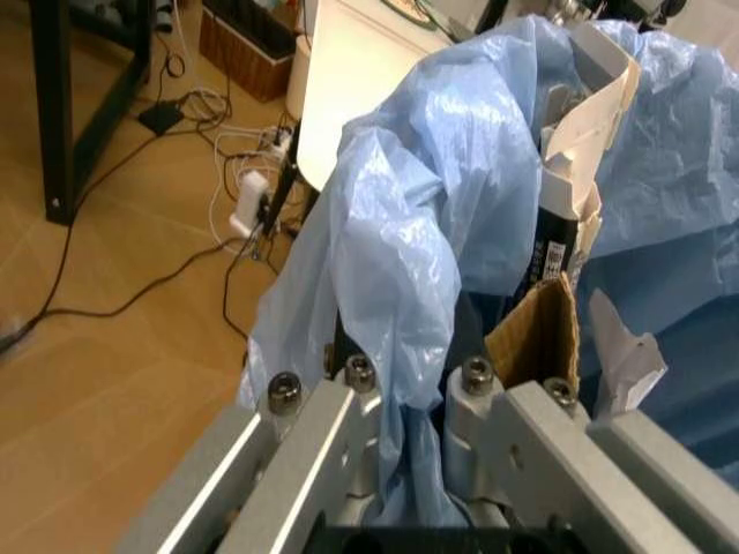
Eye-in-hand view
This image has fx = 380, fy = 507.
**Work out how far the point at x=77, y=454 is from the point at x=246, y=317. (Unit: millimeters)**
478

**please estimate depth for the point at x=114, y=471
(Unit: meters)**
0.790

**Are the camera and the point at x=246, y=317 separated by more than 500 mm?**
yes

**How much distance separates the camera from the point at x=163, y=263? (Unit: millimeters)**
1116

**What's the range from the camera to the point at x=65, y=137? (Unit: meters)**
0.922

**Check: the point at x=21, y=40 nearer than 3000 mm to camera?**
yes

